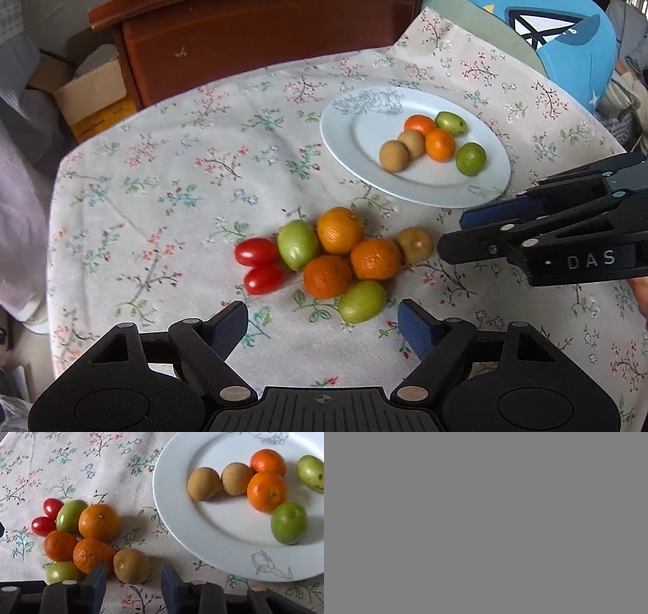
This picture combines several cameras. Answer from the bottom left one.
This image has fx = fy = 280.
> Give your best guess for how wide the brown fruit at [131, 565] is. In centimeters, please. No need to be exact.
3 centimeters
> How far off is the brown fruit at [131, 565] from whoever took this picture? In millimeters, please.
191 millimeters
